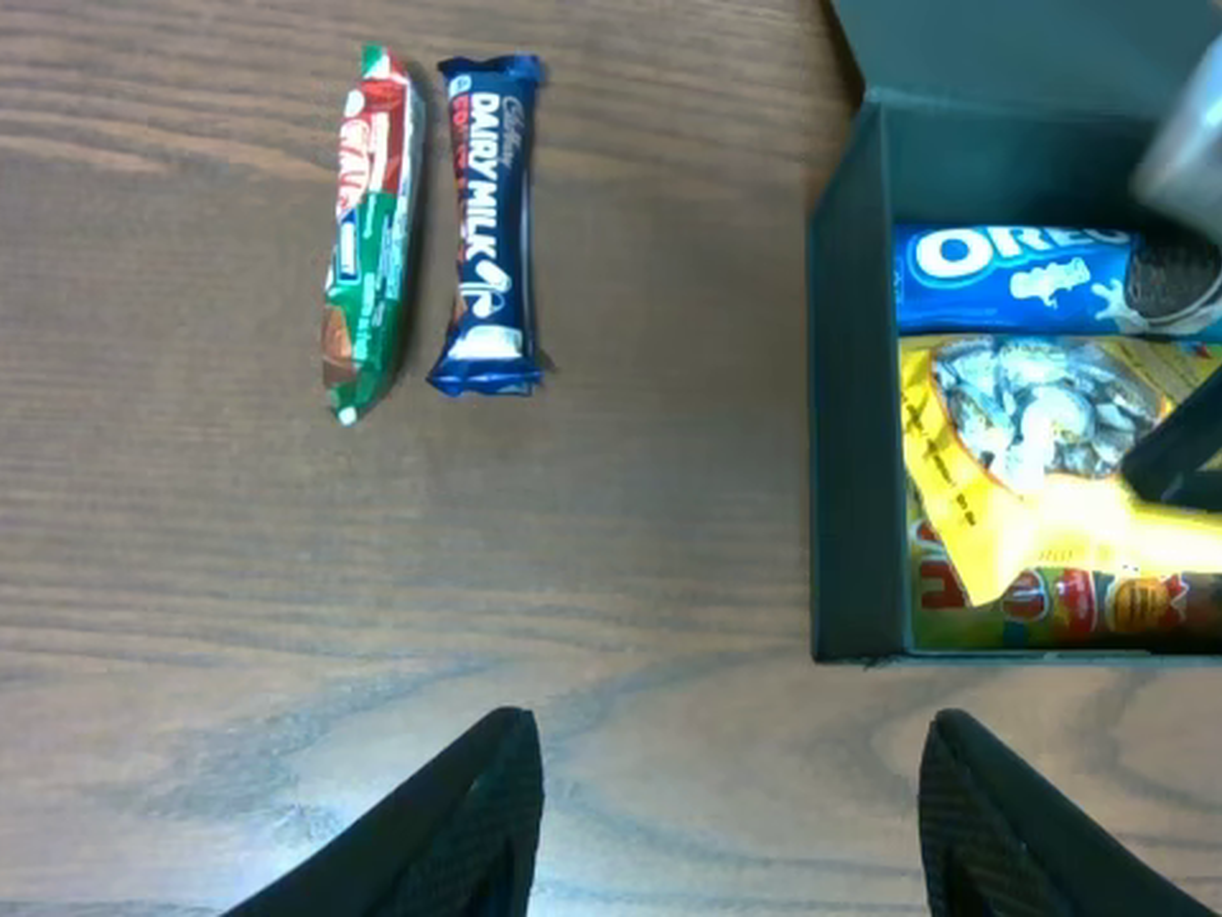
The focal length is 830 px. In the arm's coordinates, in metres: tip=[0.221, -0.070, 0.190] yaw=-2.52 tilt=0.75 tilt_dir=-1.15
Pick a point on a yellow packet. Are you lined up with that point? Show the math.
Yellow packet: pixel (1027, 408)
Where the gripper would land, going straight down: (612, 713)
Gap right in the picture ≈ 0.132 m
Gap up in the picture ≈ 0.101 m
Picture right, in the arm's axes = (cos(yaw), sin(yaw)) = (cos(-2.52), sin(-2.52)) = (-0.813, -0.582)
Picture up, in the arm's axes = (-sin(yaw), cos(yaw)) = (0.582, -0.813)
Move = gap right × picture right + gap up × picture up = 0.132 × (-0.813, -0.582) + 0.101 × (0.582, -0.813) = (-0.049, -0.159) m
New position = tip + move = (0.221, -0.070) + (-0.049, -0.159) = (0.172, -0.229) m
Distance to move = √((-0.049)² + (-0.159)²) = 0.166 m
Lined up (within 0.02 m)? 0.166 ≥ 0.02, so no
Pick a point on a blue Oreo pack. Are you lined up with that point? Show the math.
Blue Oreo pack: pixel (986, 278)
Where the gripper would land, going straight down: (612, 713)
Gap right in the picture ≈ 0.127 m
Gap up in the picture ≈ 0.154 m
Picture right, in the arm's axes = (cos(yaw), sin(yaw)) = (cos(-2.52), sin(-2.52)) = (-0.813, -0.582)
Picture up, in the arm's axes = (-sin(yaw), cos(yaw)) = (0.582, -0.813)
Move = gap right × picture right + gap up × picture up = 0.127 × (-0.813, -0.582) + 0.154 × (0.582, -0.813) = (-0.014, -0.199) m
New position = tip + move = (0.221, -0.070) + (-0.014, -0.199) = (0.207, -0.269) m
Distance to move = √((-0.014)² + (-0.199)²) = 0.199 m
Lined up (within 0.02 m)? 0.199 ≥ 0.02, so no
